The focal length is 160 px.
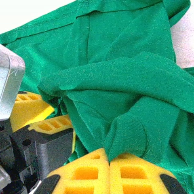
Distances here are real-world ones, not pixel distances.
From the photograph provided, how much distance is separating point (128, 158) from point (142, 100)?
0.160 ft

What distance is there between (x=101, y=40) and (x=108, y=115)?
0.153 m

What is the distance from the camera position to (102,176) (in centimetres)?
6.2

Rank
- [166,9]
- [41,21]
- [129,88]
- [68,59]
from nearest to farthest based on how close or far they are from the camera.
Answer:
[129,88] → [166,9] → [68,59] → [41,21]

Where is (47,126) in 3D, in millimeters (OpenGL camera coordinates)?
(-43, -26, -142)

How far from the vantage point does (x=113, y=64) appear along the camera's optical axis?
0.123 metres

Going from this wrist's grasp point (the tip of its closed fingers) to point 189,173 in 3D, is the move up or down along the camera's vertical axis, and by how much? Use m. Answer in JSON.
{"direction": "down", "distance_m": 0.026}

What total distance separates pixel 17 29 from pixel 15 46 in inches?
1.44

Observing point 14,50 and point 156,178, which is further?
point 14,50

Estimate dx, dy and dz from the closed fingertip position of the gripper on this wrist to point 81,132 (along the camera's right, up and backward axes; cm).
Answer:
(-2.0, 0.5, -4.4)

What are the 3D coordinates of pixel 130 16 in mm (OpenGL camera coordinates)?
(49, 116, -225)

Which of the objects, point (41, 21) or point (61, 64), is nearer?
point (61, 64)

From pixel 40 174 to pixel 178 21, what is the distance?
0.711ft

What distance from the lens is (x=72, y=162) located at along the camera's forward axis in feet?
0.243

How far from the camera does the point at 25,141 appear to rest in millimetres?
121

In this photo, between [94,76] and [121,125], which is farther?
[94,76]

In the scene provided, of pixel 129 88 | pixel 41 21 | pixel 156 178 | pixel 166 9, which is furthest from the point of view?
pixel 41 21

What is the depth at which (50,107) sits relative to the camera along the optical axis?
0.633 ft

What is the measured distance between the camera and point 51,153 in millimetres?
131

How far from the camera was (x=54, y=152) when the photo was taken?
134 mm

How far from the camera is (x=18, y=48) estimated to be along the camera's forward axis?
30.6cm

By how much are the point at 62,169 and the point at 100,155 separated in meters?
0.021

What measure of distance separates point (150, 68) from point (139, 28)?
9.8 cm

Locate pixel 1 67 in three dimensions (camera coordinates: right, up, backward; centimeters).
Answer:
(-5.3, 1.6, -9.0)

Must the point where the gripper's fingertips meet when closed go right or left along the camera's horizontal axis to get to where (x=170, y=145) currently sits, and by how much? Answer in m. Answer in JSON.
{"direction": "right", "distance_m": 0.051}

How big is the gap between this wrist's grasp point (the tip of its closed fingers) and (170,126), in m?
0.045

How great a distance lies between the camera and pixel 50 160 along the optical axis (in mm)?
133
